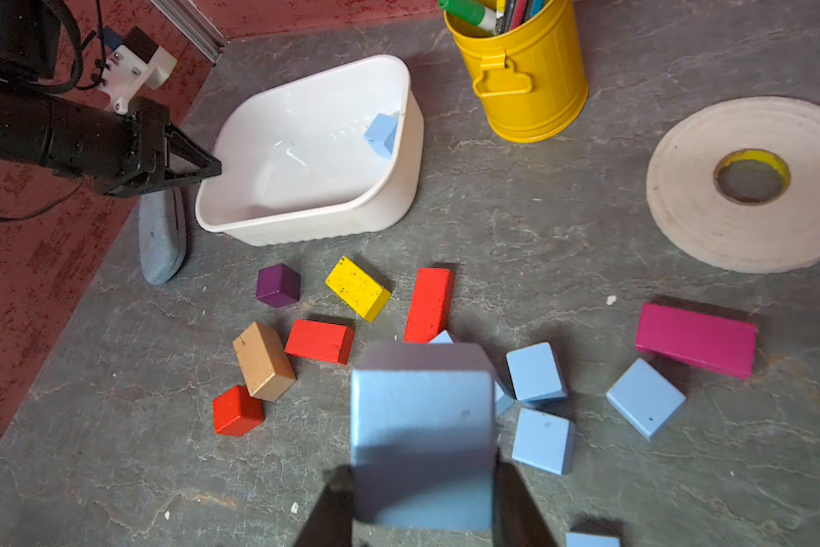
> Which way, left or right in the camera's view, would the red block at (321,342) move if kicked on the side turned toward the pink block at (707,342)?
left
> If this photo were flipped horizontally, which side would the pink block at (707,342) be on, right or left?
left
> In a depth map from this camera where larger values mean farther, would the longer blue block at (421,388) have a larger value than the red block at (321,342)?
no
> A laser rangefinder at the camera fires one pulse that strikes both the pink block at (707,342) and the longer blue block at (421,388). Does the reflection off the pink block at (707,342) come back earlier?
no
